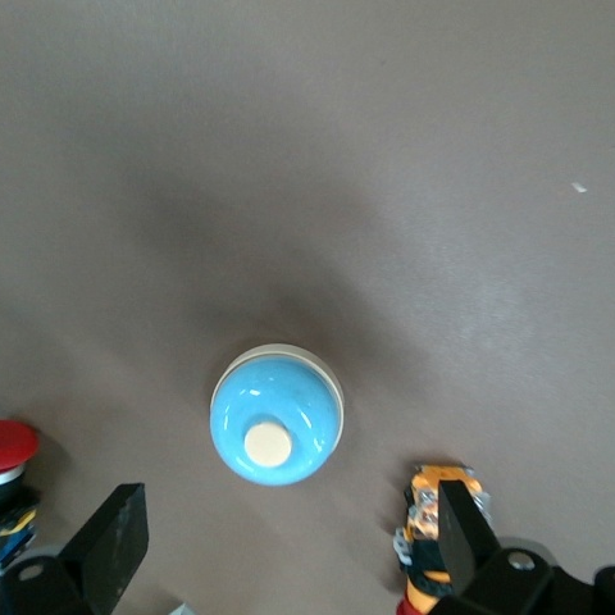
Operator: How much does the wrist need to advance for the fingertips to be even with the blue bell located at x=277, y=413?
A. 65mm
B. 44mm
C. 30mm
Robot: B. 44mm
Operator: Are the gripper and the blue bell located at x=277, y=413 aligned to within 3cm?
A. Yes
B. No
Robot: A. Yes
